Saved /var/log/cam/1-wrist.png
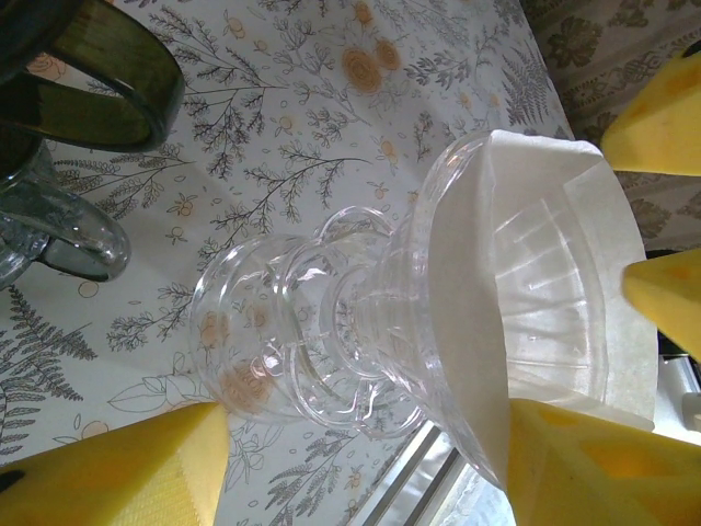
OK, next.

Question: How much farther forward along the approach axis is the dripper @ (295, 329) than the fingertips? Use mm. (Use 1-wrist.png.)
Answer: 154 mm.

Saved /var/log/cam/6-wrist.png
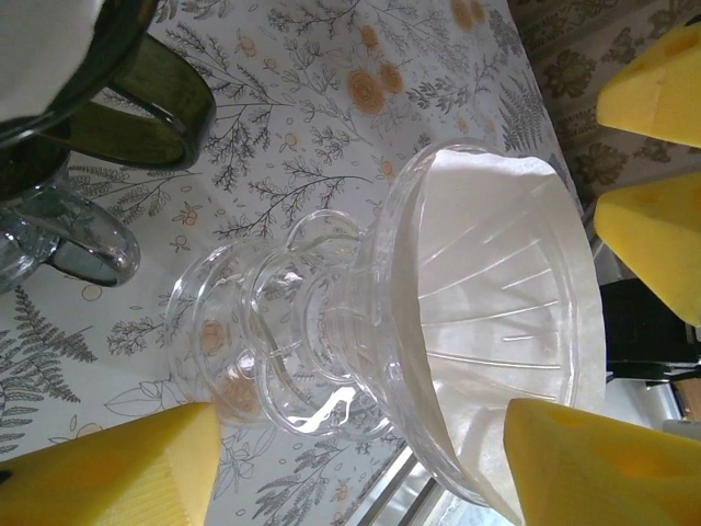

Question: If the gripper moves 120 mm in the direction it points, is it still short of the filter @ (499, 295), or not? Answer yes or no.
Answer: No.

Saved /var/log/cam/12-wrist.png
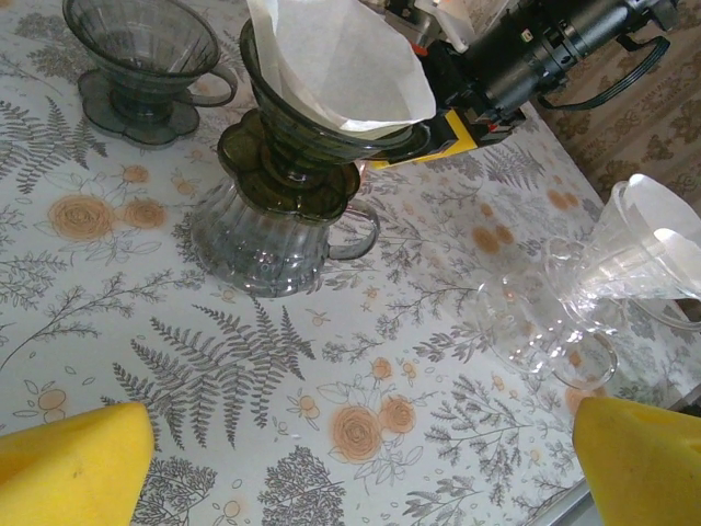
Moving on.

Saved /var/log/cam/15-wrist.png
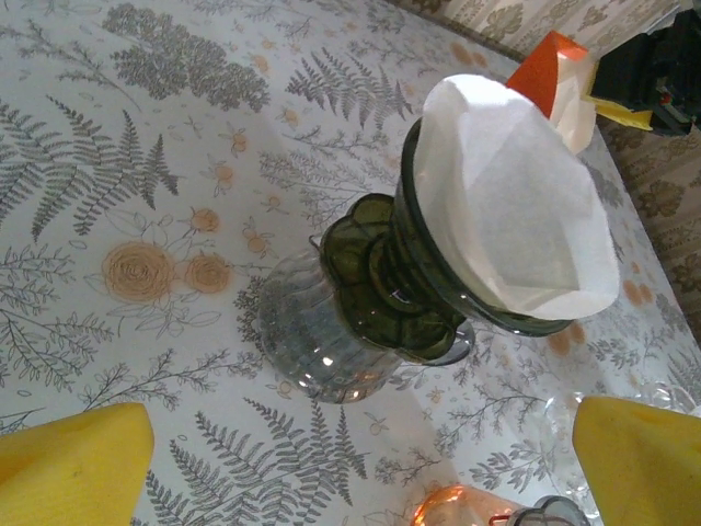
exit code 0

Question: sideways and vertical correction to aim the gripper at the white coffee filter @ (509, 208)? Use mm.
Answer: Right by 75 mm / up by 4 mm.

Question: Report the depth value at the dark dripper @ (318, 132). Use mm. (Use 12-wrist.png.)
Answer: 202 mm.

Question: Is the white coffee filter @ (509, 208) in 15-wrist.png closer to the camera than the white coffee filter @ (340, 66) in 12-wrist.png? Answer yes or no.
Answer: Yes.

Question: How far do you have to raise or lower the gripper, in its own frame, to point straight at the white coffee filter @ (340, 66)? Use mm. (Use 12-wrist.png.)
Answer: Up by 67 mm.

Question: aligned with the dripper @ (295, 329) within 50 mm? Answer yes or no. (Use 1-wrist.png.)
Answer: No.

